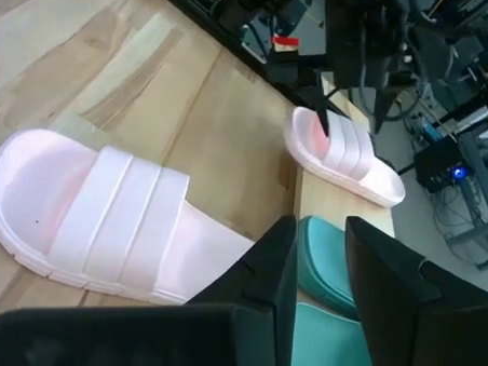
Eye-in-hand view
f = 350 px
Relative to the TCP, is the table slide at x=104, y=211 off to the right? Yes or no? No.
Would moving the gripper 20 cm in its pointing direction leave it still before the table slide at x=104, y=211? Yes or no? No.
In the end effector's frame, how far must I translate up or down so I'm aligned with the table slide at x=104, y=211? Down: 5.4 cm.
